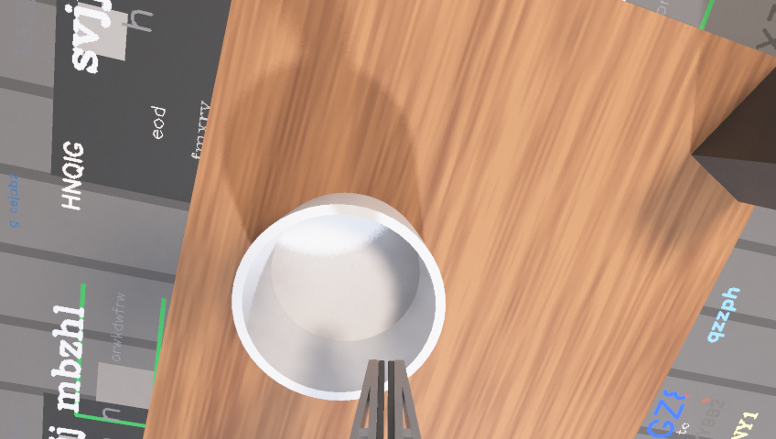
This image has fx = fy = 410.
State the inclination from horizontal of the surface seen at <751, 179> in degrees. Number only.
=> 90
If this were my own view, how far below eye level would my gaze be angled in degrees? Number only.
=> 76
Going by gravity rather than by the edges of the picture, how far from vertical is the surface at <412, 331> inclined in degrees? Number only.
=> 4
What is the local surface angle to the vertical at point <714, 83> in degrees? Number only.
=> 90
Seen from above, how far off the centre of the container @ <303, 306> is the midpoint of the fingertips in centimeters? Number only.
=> 1.9
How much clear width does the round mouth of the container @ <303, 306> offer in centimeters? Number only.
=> 7.6
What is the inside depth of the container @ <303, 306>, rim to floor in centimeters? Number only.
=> 3.7
